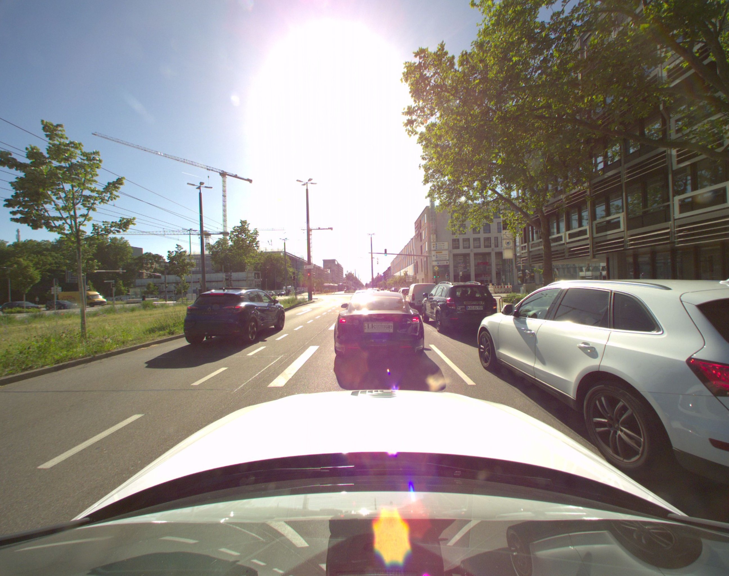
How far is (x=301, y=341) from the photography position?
26.1 feet

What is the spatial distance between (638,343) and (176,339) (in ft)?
28.5

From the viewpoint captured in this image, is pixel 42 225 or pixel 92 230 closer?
pixel 42 225

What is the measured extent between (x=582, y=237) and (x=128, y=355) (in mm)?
25792

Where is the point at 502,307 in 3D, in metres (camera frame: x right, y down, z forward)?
(2.09, 0.33, 4.30)

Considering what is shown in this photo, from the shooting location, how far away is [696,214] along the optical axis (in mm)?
13985

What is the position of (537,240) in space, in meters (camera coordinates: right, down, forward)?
(15.61, -4.18, 25.37)

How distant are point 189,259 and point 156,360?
2680 centimetres

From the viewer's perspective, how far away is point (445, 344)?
7263 millimetres

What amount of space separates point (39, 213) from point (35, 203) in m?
0.28

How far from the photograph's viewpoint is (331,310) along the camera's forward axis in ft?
62.2

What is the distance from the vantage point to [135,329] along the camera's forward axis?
9593 mm

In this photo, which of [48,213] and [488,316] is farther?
[48,213]

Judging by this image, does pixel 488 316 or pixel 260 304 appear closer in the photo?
pixel 488 316

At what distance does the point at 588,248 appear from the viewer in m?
19.7

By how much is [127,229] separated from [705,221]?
24.7m

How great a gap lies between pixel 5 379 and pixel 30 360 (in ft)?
3.16

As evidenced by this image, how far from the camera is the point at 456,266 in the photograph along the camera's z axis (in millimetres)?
70230

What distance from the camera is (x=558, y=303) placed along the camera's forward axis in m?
3.28

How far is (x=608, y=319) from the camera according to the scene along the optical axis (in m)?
2.56

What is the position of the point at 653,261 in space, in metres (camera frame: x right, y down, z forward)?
(19.89, -1.68, 19.11)

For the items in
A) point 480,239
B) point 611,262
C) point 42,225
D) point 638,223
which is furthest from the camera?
point 480,239

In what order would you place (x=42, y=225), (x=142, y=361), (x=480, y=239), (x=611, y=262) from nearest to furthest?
(x=142, y=361) → (x=42, y=225) → (x=611, y=262) → (x=480, y=239)
